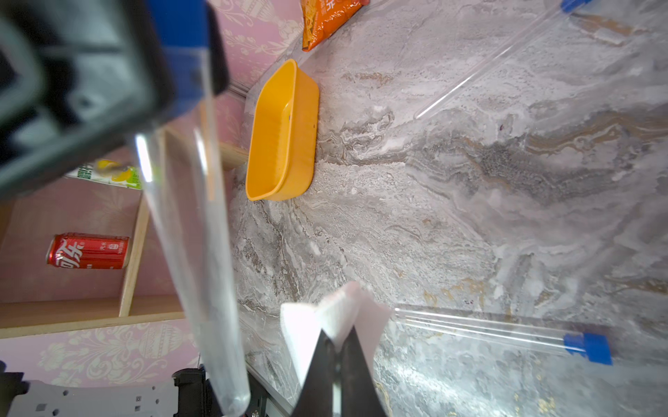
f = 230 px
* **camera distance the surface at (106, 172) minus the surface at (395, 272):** 21.1 centimetres
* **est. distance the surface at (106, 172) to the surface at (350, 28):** 55.3 centimetres
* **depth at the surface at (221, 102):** 79.2 centimetres
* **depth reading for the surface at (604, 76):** 17.2 centimetres
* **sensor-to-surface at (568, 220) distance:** 17.4 centimetres
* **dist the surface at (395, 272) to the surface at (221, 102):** 79.6 centimetres
